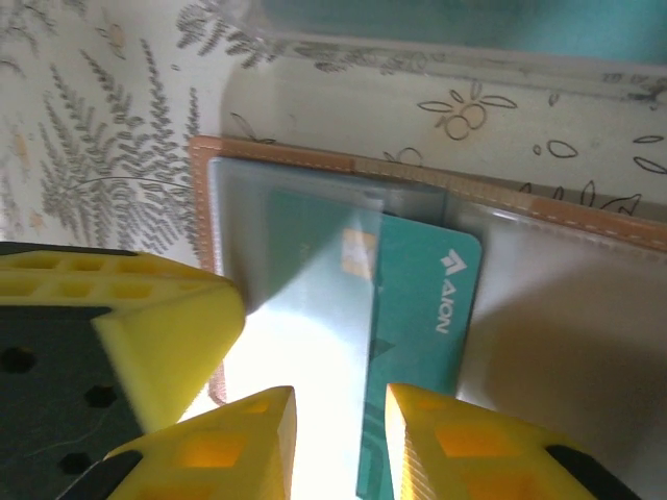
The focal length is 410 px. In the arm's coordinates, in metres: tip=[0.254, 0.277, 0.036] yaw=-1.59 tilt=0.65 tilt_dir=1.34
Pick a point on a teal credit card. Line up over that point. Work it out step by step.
Teal credit card: pixel (427, 313)
Going straight down, the gripper lands at: (368, 379)
Offset right in the image ~ 0.014 m
Offset up in the image ~ 0.022 m
Image right, in the arm's axes = (cos(yaw), sin(yaw)) = (cos(-1.59), sin(-1.59)) = (-0.019, -1.000)
Image up, in the arm's axes = (-sin(yaw), cos(yaw)) = (1.000, -0.019)
Move = offset right * image right + offset up * image up = 0.014 * (-0.019, -1.000) + 0.022 * (1.000, -0.019) = (0.022, -0.014) m
Goal = tip + move = (0.254, 0.277) + (0.022, -0.014) = (0.276, 0.263) m
Distance to move = sqrt(0.022**2 + (-0.014)**2) = 0.026 m
Lined up before the move (within 0.02 m)? 0.026 >= 0.02, so no
